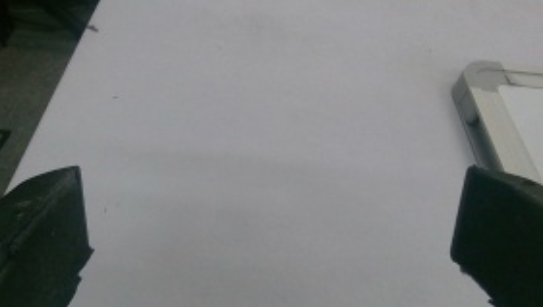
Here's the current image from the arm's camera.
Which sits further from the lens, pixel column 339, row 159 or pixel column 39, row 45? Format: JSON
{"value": "pixel column 39, row 45"}

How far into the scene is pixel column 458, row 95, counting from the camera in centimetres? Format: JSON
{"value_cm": 24.7}

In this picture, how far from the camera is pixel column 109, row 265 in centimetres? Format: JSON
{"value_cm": 15.1}

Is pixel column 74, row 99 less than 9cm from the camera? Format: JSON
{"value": false}

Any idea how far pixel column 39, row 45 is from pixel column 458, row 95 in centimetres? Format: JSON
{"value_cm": 138.3}

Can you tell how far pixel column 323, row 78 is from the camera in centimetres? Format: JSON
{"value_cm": 24.8}

